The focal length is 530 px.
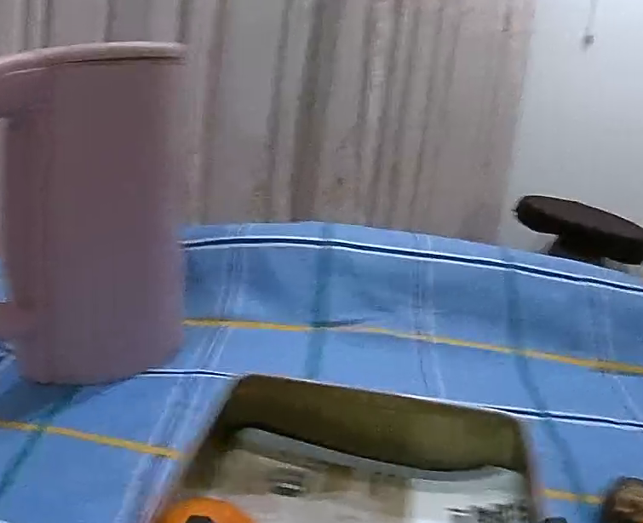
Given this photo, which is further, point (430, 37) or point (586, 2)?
point (586, 2)

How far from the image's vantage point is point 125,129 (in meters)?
0.29

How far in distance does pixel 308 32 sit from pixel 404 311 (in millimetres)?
1077

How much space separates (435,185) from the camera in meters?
2.08

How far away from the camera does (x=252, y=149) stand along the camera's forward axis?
1256 mm

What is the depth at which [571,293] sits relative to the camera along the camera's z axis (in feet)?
1.34

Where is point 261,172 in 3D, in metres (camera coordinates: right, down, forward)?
(-0.148, -0.224, 1.289)

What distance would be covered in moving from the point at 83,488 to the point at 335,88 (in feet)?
4.27

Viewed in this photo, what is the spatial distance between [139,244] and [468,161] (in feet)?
6.89

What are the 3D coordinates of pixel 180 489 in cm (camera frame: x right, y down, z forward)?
(-5.7, 8.6, 18.6)

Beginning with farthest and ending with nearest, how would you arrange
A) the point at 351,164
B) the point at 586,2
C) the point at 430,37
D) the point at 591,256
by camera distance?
the point at 586,2 → the point at 591,256 → the point at 430,37 → the point at 351,164

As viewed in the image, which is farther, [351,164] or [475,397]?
[351,164]

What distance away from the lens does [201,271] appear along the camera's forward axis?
1.441ft

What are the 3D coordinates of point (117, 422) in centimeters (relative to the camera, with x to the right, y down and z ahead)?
(-12.0, 8.7, 27.6)

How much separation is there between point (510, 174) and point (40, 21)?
2.33 meters

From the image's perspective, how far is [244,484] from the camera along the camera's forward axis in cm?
23.6

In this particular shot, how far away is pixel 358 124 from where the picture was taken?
1.47 m

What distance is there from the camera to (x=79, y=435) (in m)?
0.26

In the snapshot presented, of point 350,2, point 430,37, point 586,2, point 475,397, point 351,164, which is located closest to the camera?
point 475,397

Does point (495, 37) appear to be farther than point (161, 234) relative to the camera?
Yes

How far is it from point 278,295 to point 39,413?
207mm

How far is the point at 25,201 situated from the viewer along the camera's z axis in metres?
0.28

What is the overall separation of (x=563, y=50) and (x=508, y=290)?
2.42 m
